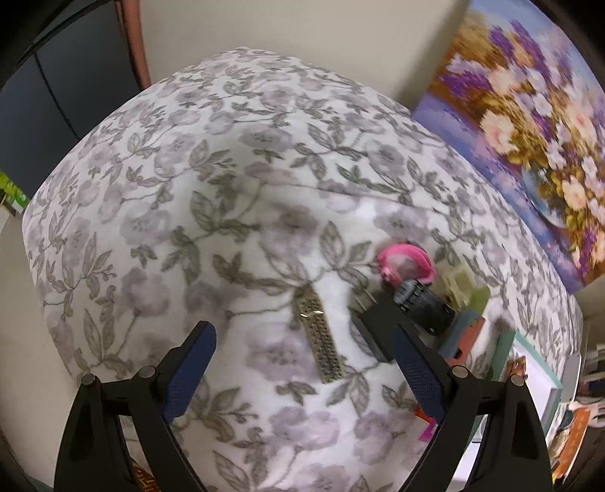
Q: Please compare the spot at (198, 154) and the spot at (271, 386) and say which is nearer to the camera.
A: The spot at (271, 386).
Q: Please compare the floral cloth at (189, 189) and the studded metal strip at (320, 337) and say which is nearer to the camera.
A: The studded metal strip.
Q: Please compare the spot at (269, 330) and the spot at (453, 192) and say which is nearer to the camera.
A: The spot at (269, 330).
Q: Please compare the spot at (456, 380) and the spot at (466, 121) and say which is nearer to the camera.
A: The spot at (456, 380).
